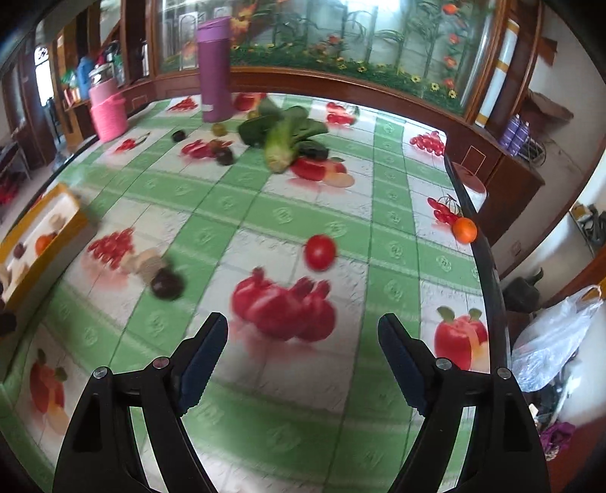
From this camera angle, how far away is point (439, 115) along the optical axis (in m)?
0.839

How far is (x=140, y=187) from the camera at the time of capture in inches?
10.04

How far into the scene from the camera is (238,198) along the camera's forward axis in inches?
10.06

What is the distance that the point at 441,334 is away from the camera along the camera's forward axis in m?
0.182

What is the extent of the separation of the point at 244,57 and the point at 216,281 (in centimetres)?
124.2

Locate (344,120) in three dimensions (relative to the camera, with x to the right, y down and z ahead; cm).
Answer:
(8.5, -26.1, 40.2)

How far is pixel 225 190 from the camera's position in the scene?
26.1 cm

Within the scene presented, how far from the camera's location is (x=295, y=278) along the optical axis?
20.4 cm

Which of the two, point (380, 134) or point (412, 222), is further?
point (380, 134)

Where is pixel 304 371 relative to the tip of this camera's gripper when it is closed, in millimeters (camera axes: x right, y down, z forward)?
(2, 51, 28)

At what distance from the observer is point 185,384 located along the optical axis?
63mm

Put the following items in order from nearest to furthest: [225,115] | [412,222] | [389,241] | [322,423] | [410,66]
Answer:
1. [322,423]
2. [389,241]
3. [412,222]
4. [225,115]
5. [410,66]

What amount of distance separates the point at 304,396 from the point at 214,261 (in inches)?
5.47

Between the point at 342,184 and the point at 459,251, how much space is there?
0.582ft

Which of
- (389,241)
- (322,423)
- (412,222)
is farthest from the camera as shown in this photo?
(412,222)

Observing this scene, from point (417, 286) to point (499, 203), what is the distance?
4.229ft

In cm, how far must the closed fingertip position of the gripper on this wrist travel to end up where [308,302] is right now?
6.3

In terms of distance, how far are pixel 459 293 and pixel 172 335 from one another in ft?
0.929

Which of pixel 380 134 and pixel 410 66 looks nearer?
pixel 380 134

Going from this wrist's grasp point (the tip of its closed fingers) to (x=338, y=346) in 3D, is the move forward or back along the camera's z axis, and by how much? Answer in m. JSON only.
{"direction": "forward", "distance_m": 0.042}

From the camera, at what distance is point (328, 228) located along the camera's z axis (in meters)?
0.243

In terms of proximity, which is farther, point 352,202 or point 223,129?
point 223,129

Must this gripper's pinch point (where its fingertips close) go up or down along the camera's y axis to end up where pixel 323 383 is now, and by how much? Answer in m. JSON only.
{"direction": "down", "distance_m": 0.060}

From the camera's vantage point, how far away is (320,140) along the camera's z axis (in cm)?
36.1

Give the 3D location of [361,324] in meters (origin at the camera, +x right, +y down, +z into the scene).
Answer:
(0.050, 0.060, 0.184)

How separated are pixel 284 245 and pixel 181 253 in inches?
3.97

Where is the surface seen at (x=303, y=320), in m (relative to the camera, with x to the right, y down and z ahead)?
(0.002, 0.054, 0.182)
